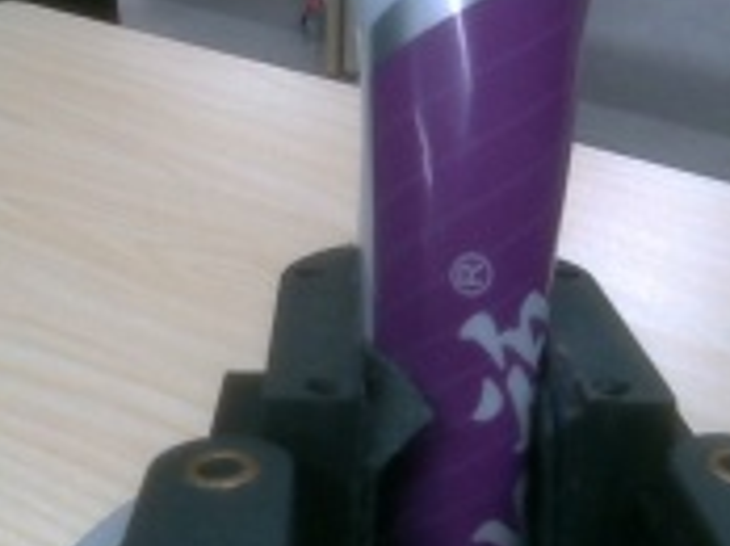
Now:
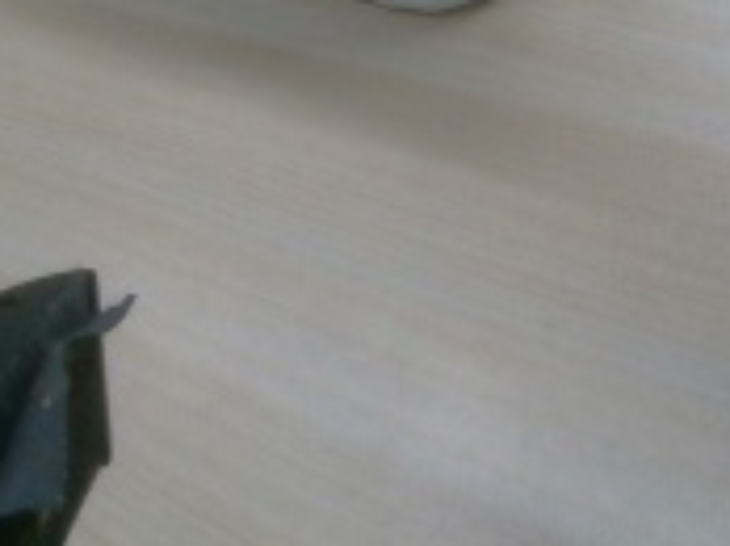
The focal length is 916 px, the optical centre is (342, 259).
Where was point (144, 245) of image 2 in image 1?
out of view
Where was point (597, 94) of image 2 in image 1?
out of view
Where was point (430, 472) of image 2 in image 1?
out of view
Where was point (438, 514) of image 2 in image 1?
out of view
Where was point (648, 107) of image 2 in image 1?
out of view
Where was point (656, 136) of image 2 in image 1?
out of view
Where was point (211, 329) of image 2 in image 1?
out of view
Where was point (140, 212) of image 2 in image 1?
out of view
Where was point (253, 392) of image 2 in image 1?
out of view
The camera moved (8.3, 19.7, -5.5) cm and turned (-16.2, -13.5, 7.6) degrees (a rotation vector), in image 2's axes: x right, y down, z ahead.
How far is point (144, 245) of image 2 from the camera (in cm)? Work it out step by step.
In image 1: out of view, so can't triangulate
Estimated depth ~ 19.5 cm
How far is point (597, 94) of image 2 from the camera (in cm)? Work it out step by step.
In image 1: out of view, so can't triangulate
Estimated depth ~ 18.9 cm
